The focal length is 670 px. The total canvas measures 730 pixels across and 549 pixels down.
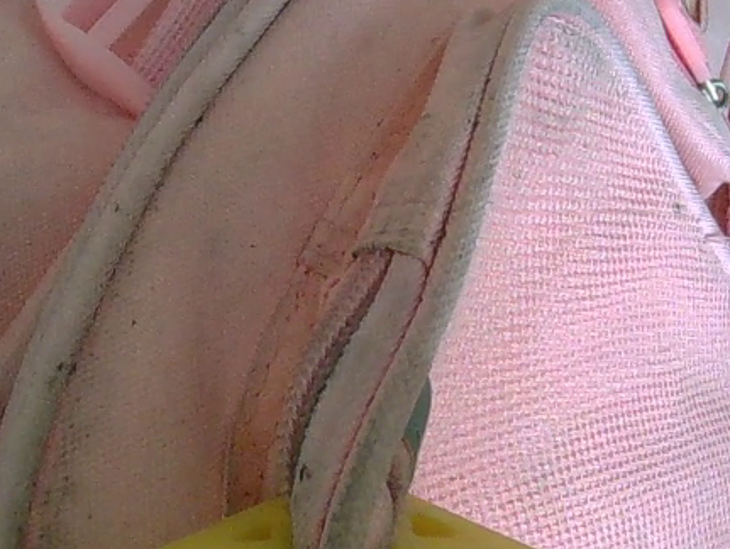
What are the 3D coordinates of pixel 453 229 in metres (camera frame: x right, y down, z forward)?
(0.012, -0.006, 0.092)

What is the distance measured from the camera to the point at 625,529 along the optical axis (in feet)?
0.446

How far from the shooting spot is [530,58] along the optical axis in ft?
0.361

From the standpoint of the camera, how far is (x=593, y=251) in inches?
5.15

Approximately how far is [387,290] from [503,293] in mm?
33

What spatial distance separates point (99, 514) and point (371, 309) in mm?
49

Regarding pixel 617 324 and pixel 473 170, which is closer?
pixel 473 170

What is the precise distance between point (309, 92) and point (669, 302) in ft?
0.299

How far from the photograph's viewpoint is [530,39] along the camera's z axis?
0.110 meters

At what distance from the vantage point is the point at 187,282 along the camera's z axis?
3.99 inches

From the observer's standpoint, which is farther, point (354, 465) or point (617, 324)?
point (617, 324)

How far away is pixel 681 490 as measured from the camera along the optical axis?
0.494 feet

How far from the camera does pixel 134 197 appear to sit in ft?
0.319

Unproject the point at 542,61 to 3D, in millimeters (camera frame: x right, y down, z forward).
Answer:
(29, -35, 112)

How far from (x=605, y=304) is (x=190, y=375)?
0.082 m

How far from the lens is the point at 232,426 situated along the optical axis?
102 mm

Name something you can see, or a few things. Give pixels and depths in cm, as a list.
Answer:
- bag (114, 271): 9.6 cm
